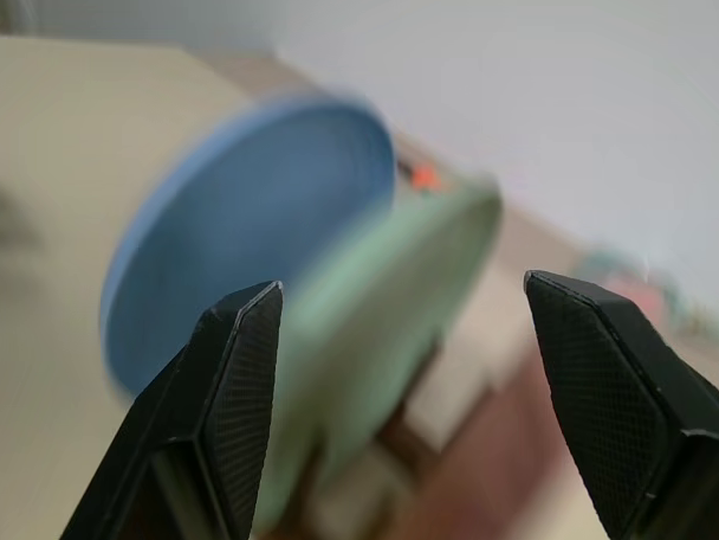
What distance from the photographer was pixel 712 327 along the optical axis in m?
0.55

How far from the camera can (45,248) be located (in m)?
0.35

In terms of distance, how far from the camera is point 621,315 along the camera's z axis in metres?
0.07

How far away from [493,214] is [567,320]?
0.469 feet

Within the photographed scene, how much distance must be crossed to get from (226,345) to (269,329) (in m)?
0.02

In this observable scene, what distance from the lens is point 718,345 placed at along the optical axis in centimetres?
53.8

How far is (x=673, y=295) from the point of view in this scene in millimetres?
573

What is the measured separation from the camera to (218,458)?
0.06 meters

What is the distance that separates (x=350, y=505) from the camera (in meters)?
0.27

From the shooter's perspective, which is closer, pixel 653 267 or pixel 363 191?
pixel 363 191

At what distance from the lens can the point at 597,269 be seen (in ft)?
1.96

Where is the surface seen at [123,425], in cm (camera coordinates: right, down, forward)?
(-3.1, 2.0, 6.1)

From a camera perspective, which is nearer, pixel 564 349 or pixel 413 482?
pixel 564 349

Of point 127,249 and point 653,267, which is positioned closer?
point 127,249

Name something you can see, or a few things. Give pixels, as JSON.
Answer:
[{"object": "blue plate", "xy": [246, 232]}]

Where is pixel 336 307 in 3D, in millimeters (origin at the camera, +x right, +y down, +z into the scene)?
(-6, 10, 126)

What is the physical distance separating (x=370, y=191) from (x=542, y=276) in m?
0.19

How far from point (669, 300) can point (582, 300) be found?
1.997 feet
